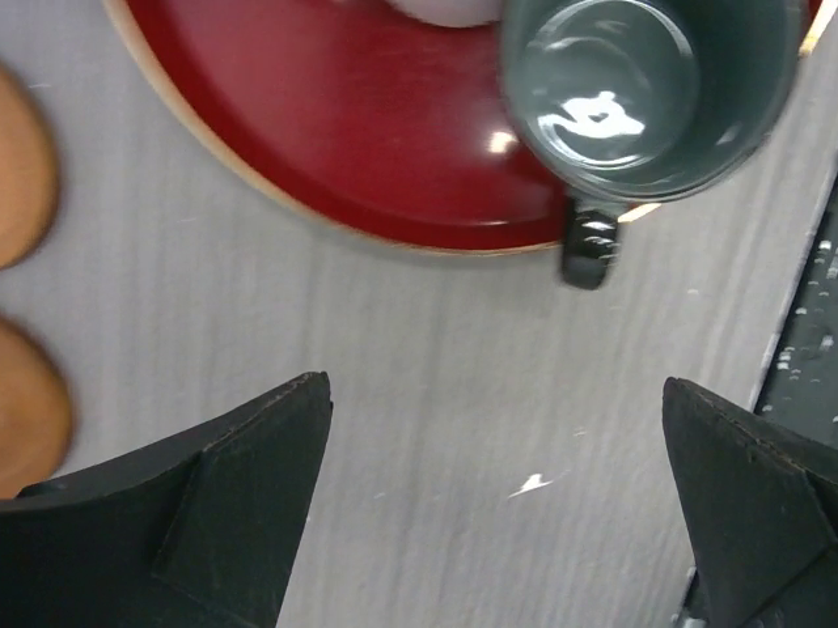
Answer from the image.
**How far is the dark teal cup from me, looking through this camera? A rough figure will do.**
240 mm

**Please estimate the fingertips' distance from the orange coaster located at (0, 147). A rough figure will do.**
268 mm

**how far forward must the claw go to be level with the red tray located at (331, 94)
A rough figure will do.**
156 mm

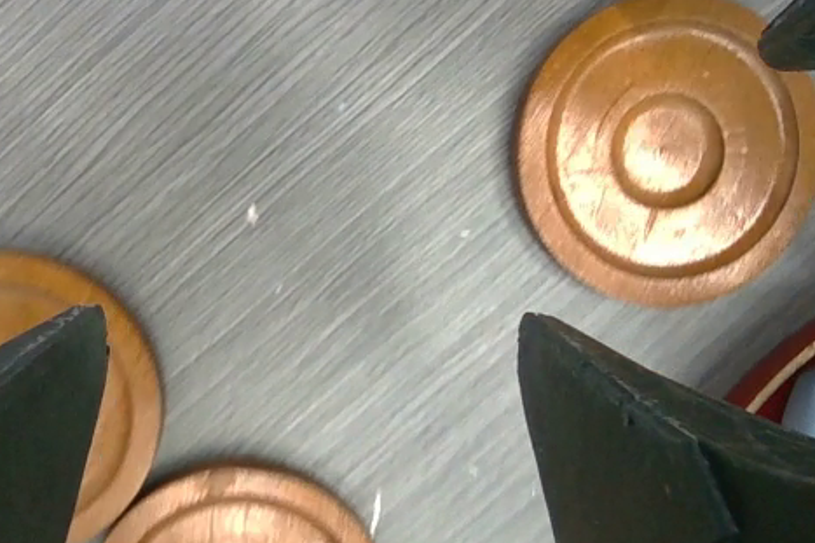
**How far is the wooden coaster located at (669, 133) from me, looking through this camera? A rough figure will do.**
263 mm

